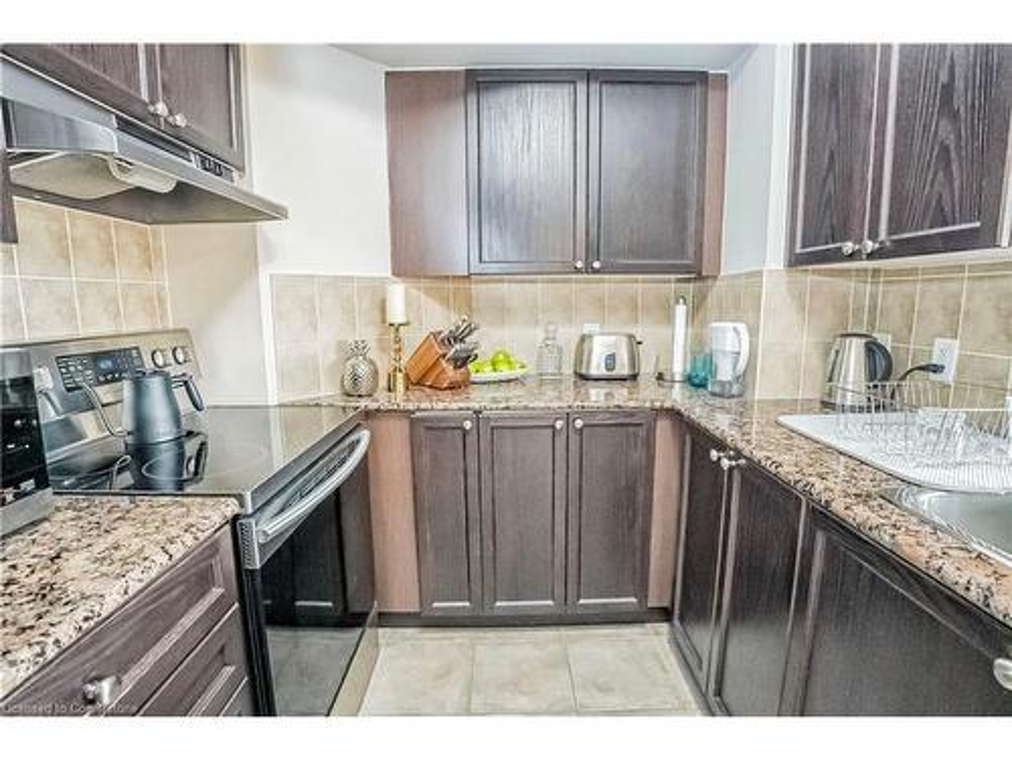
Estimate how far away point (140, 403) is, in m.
1.186
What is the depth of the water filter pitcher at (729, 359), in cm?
170.6
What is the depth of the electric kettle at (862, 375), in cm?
146.5
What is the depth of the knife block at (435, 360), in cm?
191.0
